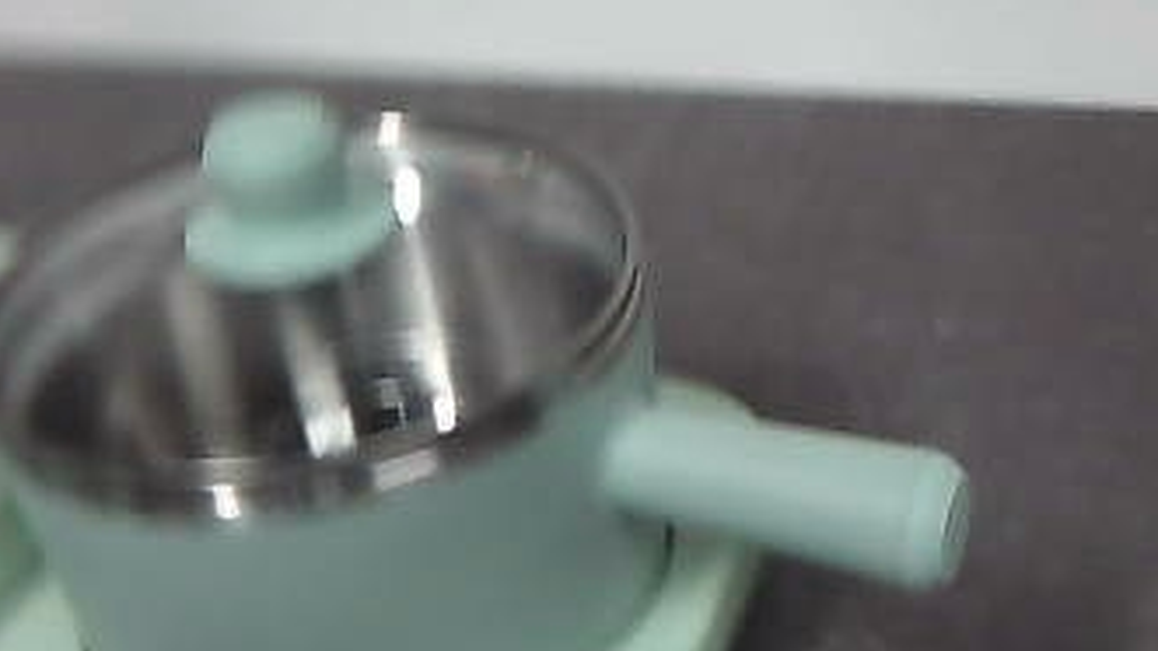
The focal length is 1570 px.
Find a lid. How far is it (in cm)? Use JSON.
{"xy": [306, 320], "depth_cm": 36.6}
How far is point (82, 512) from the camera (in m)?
0.332
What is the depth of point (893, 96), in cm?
76.9
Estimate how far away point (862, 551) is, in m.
0.342
